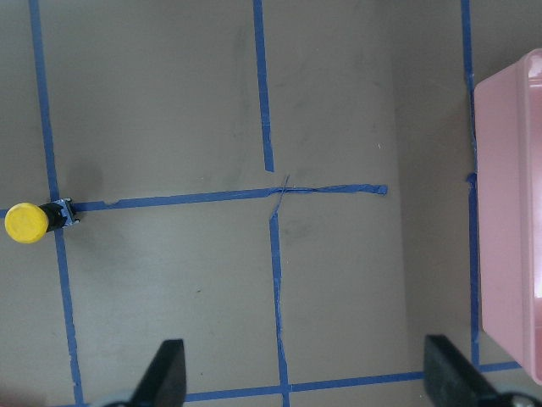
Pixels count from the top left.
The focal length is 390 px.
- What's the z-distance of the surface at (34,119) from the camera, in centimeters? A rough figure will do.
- approx. 43cm
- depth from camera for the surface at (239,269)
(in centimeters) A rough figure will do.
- approx. 46cm
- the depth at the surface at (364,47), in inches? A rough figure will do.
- approx. 17in
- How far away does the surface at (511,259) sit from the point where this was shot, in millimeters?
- approx. 400mm
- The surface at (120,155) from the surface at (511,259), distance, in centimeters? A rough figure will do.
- approx. 43cm
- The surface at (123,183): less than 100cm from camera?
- yes
